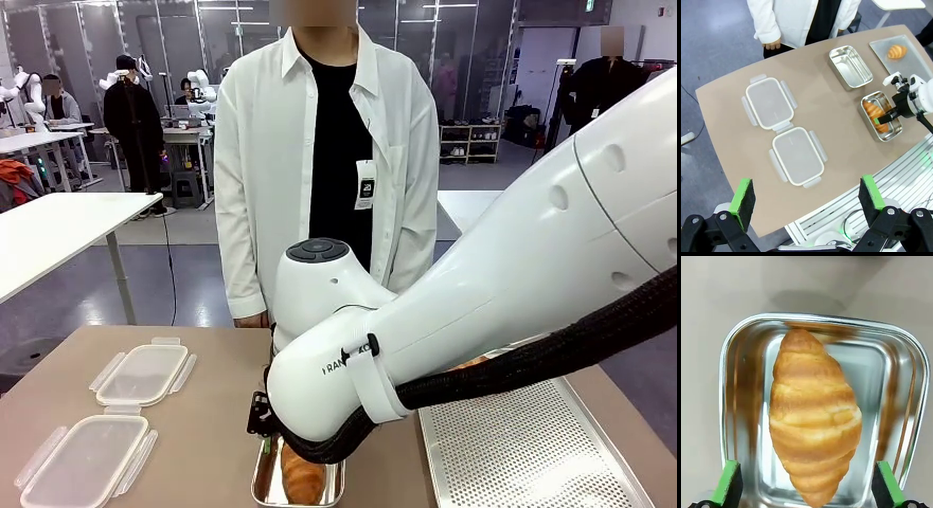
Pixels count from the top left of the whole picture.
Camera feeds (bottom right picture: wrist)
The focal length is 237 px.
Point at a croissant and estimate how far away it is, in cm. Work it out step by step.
Pixel: (814, 416)
Opposite edges: (769, 415), (861, 422)
Apparent size = sqrt((861 - 769)^2 + (422 - 415)^2) = 92 px
Physical size ≈ 6.6 cm
Distance = focal length * physical size / apparent size = 237 * 6.6 / 92 = 17.0 cm
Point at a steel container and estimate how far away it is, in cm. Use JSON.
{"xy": [734, 422], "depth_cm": 16.1}
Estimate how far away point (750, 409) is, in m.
0.183
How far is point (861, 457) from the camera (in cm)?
19.9
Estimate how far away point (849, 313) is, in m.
0.177
